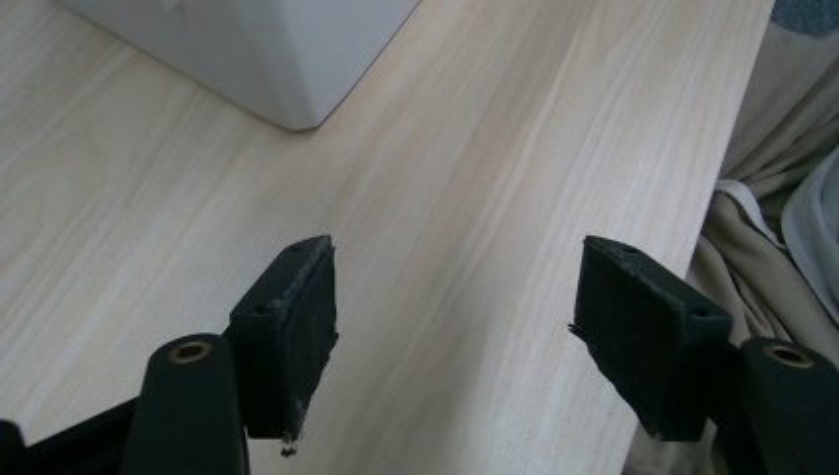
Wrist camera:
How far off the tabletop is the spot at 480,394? 0.0 centimeters
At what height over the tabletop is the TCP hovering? 6.0 centimeters
